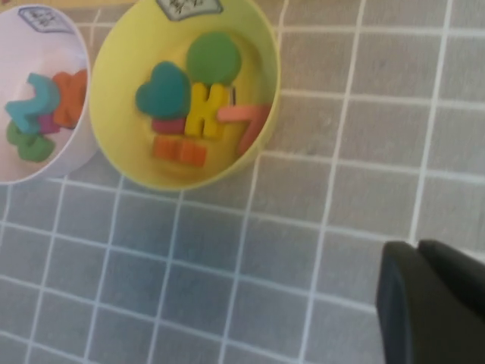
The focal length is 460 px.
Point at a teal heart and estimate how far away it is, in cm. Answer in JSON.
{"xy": [162, 98], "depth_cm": 28.9}
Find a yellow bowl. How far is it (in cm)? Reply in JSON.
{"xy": [145, 38], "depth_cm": 29.5}
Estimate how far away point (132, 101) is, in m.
0.31
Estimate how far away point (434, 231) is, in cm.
25.1
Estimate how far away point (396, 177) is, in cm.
26.0
